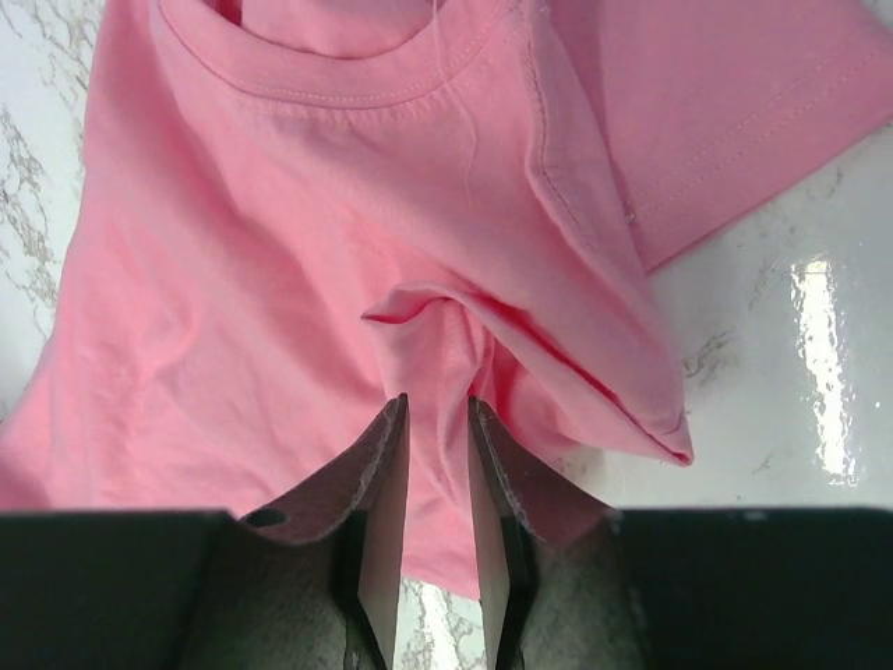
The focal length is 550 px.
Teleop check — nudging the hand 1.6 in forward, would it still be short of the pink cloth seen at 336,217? Yep
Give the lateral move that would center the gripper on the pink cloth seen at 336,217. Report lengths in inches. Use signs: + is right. -1.4
